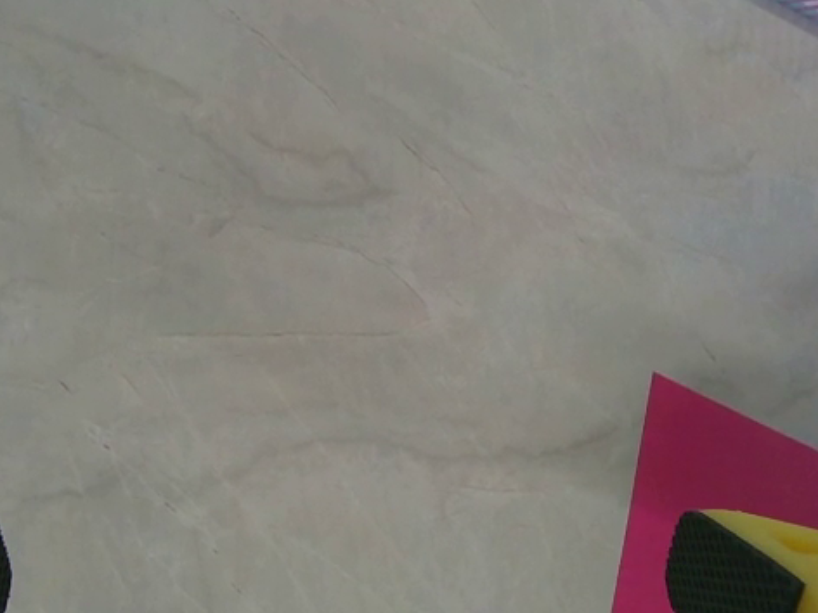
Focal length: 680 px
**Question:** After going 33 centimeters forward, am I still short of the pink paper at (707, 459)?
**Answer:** Nope.

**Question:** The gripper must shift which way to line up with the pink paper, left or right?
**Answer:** Right.

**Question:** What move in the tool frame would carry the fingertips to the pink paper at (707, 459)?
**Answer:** Right: 18.6 centimeters / down: 14.9 centimeters / forward: 19.4 centimeters.

